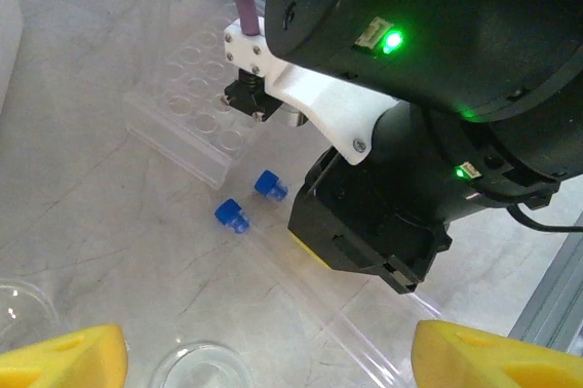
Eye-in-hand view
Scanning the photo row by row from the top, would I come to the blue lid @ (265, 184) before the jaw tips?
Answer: Yes.
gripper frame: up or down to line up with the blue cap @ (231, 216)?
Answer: It's down.
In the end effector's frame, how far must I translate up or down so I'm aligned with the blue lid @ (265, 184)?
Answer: Shift 3.8 cm down.
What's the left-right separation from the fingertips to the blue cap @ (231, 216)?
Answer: Estimate: 2.1 cm left.
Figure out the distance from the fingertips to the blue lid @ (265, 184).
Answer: 17.4 cm.
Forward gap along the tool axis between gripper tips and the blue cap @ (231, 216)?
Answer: Around 14.8 cm forward.
